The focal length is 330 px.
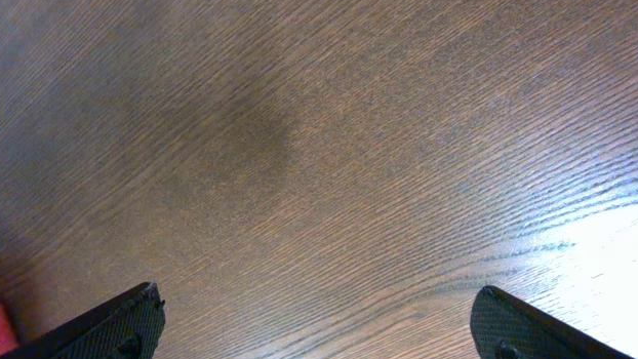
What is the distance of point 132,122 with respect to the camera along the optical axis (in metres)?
0.235

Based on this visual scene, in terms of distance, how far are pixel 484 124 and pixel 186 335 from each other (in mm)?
254

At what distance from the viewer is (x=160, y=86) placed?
226 millimetres

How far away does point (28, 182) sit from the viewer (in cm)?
26.3

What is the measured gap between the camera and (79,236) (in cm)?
25.9

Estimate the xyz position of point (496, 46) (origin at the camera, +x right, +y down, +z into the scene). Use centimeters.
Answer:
(9.7, -7.3, 18.1)

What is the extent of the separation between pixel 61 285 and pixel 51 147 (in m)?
0.114

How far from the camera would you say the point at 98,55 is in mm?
233

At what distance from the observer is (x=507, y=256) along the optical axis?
0.641 ft

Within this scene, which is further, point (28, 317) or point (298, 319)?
point (28, 317)

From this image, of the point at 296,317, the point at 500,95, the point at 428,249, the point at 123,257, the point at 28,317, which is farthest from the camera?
the point at 28,317

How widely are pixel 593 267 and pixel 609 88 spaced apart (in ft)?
0.321

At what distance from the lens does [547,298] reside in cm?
19.4

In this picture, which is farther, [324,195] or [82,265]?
[82,265]

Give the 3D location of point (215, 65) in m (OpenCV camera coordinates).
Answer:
(-0.067, -0.075, 0.216)

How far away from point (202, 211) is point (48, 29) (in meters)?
0.175

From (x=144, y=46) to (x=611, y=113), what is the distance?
28.4 centimetres

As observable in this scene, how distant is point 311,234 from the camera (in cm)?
21.9

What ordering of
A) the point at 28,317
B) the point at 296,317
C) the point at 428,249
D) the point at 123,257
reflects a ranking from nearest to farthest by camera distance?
the point at 428,249 → the point at 296,317 → the point at 123,257 → the point at 28,317

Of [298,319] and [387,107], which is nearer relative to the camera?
[387,107]

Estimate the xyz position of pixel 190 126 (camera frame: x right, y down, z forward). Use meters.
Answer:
(-0.088, -0.036, 0.226)

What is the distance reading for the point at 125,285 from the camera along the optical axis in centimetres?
25.7

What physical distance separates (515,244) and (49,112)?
0.336 m
